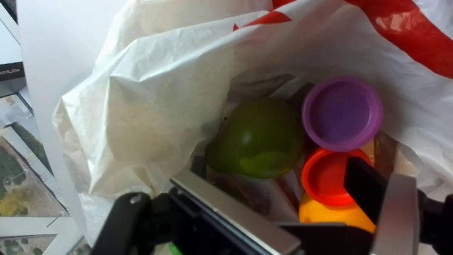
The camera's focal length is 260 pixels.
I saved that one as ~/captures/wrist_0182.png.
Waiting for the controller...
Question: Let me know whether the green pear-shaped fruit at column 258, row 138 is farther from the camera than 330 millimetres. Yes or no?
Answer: No.

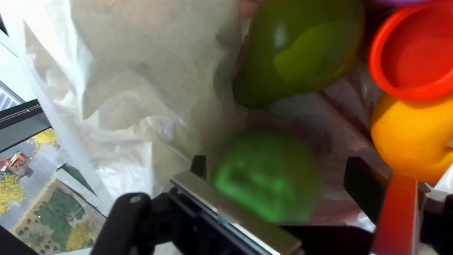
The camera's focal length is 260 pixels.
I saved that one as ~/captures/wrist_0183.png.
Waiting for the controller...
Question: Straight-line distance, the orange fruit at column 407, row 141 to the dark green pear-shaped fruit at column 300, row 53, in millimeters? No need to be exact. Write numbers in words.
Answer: Eighty-four millimetres.

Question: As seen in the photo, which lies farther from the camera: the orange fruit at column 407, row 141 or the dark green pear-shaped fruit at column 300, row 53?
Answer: The orange fruit.

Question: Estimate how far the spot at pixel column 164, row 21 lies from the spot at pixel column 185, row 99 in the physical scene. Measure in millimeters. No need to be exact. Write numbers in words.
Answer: Forty-one millimetres.

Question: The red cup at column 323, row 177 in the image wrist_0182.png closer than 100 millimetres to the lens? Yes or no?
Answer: No.

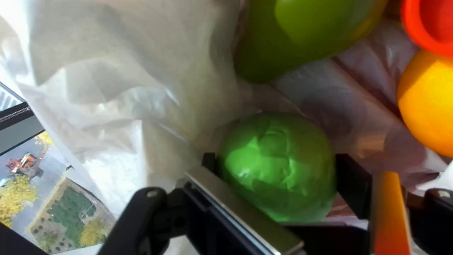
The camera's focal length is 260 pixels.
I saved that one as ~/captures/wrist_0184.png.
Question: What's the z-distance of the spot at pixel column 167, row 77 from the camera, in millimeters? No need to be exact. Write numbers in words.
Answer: One hundred ten millimetres.

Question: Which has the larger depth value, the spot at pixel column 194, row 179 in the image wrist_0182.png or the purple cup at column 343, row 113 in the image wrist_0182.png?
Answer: The purple cup at column 343, row 113 in the image wrist_0182.png.

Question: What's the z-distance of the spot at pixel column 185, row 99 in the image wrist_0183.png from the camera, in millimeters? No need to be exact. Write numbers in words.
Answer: One hundred thirty-nine millimetres.

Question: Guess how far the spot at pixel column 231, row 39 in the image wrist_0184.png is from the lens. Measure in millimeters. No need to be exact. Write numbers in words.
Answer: One hundred thirty-six millimetres.

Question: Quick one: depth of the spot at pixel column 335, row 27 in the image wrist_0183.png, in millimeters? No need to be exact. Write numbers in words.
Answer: One hundred twenty-four millimetres.

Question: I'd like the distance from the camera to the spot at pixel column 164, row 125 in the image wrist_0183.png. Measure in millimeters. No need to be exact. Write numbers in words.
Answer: One hundred thirty-six millimetres.

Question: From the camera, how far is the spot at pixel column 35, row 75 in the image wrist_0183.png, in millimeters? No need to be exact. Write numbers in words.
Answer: One hundred thirty-three millimetres.

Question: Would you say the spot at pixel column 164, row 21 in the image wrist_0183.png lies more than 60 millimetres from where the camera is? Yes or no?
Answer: Yes.

